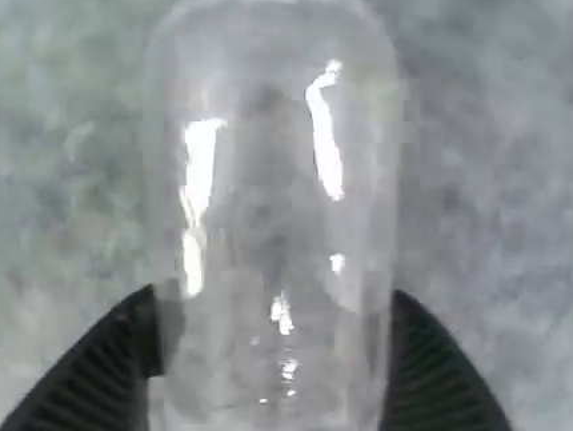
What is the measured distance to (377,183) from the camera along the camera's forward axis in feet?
0.40

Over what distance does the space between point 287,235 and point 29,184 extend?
0.187ft

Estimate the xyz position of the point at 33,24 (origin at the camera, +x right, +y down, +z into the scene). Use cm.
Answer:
(-5.0, -3.8, 11.8)

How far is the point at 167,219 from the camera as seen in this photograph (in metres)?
0.12

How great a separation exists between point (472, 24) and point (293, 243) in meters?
0.05

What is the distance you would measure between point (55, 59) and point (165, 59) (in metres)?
0.02

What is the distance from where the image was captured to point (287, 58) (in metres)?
0.11

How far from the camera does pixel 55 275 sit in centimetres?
13.6

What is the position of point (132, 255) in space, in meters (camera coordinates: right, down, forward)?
(-0.034, 0.009, 0.134)

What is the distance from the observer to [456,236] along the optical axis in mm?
130

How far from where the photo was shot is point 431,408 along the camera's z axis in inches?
3.69

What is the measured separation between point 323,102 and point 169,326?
2.20 inches

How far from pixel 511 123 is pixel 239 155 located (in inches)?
2.16

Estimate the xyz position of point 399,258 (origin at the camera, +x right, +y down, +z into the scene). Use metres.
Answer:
(0.024, 0.009, 0.129)

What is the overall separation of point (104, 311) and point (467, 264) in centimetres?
8.2

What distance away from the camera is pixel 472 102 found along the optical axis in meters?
0.12

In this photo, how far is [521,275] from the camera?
132 millimetres

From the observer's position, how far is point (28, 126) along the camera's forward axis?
12.5 centimetres
